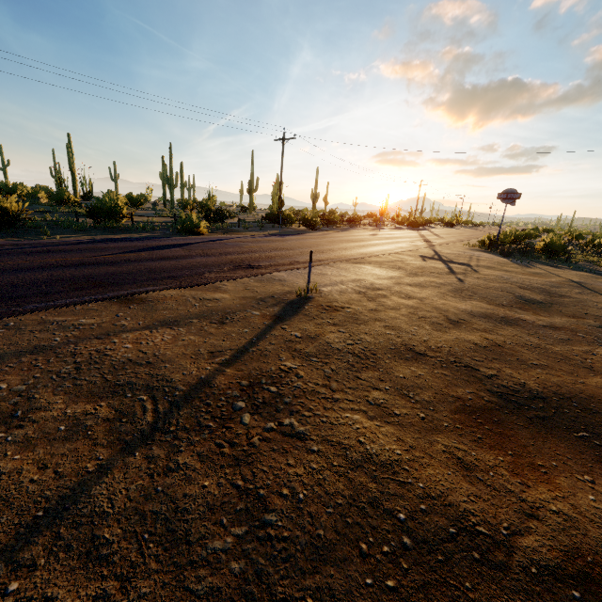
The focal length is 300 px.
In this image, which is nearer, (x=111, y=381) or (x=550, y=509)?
(x=550, y=509)

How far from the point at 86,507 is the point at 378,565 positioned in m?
2.09

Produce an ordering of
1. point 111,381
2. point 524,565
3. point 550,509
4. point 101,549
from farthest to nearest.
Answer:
point 111,381 → point 550,509 → point 524,565 → point 101,549

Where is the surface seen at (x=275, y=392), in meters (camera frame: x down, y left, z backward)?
(1.12, 0.32, -3.67)

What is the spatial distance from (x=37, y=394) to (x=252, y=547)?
2809 mm

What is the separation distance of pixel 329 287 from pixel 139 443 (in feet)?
20.9

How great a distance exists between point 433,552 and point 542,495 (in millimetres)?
1353

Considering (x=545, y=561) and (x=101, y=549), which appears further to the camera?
(x=545, y=561)

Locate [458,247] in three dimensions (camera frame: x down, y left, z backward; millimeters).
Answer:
(-4282, -12693, -24250)

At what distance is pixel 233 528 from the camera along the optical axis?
212 cm

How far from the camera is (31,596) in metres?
1.67

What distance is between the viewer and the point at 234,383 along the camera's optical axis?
3.77 metres

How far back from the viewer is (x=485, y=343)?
5.85 m

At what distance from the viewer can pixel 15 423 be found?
2822mm

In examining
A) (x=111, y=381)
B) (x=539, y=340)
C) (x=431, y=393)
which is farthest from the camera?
(x=539, y=340)

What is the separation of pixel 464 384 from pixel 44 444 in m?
4.97

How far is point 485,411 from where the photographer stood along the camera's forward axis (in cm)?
388

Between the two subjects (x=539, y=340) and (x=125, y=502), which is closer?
(x=125, y=502)

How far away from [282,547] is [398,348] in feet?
12.5

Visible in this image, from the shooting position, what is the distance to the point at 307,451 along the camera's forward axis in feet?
9.36

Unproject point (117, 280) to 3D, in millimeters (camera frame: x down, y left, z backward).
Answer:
(-476, 4329, -7086)

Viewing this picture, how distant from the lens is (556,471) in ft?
10.0

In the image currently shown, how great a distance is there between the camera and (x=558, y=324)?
790 cm
